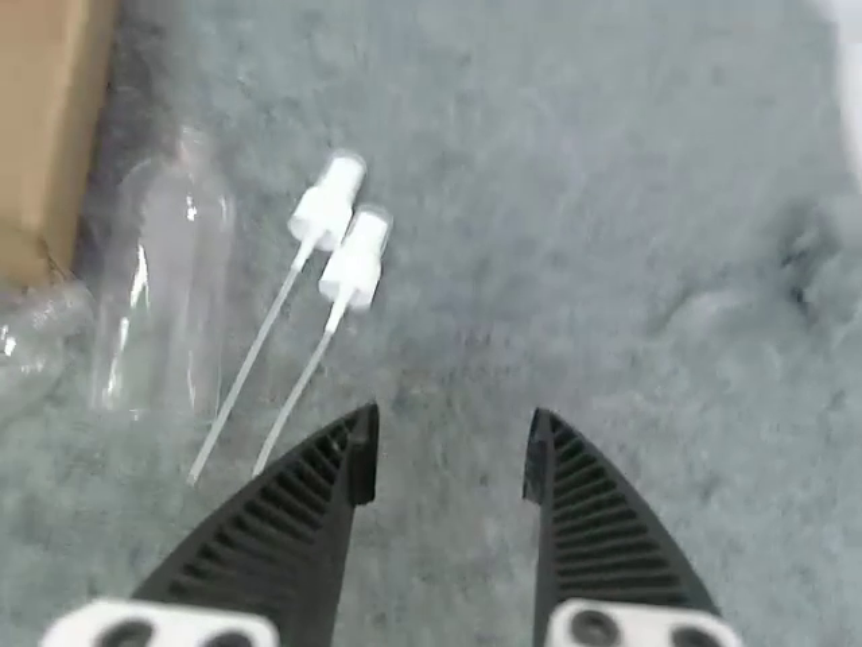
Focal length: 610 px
- Along whichever side is longest, how long is the bottle at <159, 324>?
- 11.9 cm
- From where this photo was taken, how far away is the bottle at <159, 324>?
- 24.0 cm
